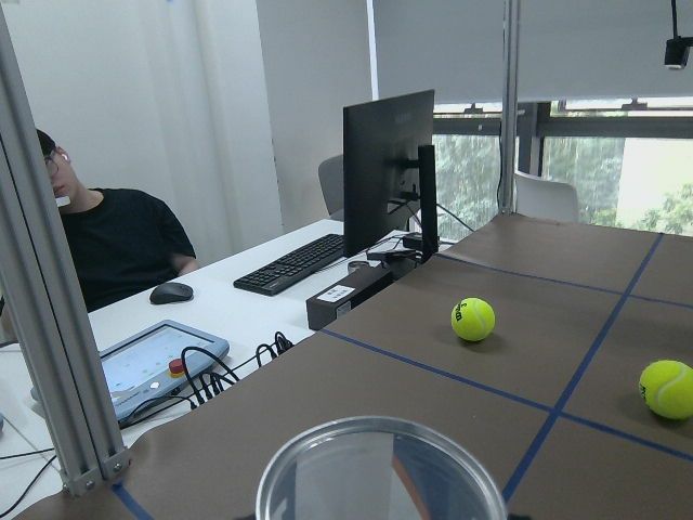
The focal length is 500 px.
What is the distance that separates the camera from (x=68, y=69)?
2.27 meters

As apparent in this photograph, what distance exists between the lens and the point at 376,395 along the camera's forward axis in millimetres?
690

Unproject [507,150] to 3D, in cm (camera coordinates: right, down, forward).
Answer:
(44.1, -30.7, 138.0)

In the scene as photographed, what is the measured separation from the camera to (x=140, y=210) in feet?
5.21

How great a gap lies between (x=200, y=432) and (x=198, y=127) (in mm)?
2310

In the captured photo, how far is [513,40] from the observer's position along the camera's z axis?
1.27 meters

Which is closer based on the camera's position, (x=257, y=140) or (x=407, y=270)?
(x=407, y=270)

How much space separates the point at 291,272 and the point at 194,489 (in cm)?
84.6

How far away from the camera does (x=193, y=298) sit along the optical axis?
1.29 metres

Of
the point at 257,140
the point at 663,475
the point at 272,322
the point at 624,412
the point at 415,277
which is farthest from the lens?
the point at 257,140

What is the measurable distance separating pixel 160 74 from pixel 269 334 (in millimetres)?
2116

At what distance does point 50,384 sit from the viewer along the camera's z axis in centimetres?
50.9

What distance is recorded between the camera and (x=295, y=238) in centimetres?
170.7

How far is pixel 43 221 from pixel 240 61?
6.878 feet

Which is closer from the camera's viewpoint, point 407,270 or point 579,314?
point 579,314

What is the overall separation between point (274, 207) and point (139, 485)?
6.688 ft

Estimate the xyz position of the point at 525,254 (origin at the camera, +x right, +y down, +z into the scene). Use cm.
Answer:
(40.7, -1.8, 114.2)

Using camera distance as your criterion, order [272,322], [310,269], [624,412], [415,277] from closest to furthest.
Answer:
[624,412] < [415,277] < [272,322] < [310,269]

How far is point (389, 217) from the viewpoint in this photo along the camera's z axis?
1.25 metres

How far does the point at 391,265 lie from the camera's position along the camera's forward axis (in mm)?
1284

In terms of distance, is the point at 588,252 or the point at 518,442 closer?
the point at 518,442

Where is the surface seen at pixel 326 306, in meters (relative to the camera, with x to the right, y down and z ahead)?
(-0.042, 0.092, 1.055)

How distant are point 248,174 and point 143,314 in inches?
57.82
